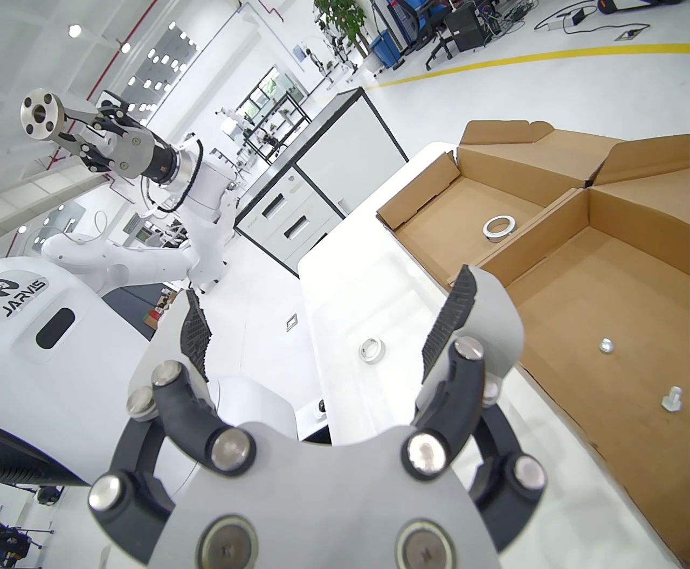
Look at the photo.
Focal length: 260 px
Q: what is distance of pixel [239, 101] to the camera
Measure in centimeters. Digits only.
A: 505.9
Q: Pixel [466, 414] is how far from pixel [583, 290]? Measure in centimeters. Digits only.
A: 36.9
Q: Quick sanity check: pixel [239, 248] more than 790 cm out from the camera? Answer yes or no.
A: No
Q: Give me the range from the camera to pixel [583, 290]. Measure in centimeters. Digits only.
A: 30.1
